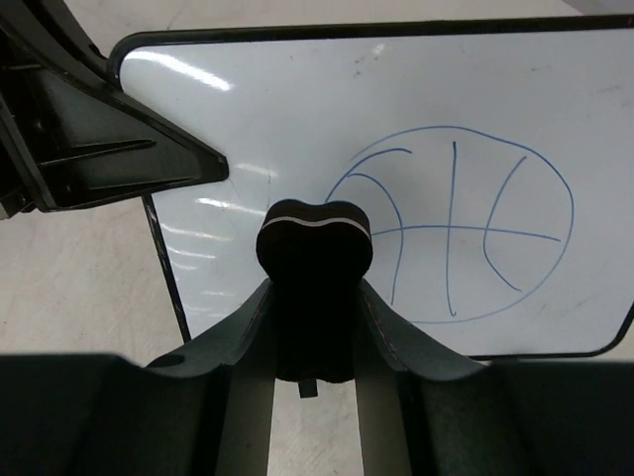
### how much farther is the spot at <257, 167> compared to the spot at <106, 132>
The spot at <257, 167> is 0.031 metres farther back.

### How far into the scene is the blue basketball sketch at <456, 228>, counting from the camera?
It's 0.224 metres away.

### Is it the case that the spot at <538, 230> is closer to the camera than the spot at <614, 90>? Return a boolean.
False

